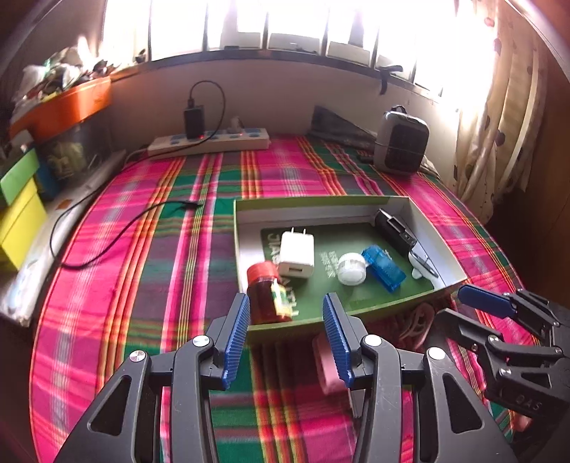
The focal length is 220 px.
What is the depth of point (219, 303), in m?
0.182
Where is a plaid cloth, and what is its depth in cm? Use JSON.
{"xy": [167, 279], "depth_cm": 19.3}
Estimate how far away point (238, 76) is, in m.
0.387
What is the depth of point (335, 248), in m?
0.240
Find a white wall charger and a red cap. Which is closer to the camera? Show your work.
White wall charger: pixel (298, 246), depth ~ 21.0 cm
Red cap: pixel (266, 269), depth ~ 17.6 cm
Compare the depths: 17.6 < 21.0
Closer: red cap
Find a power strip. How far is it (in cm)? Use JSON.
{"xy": [250, 139], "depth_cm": 39.9}
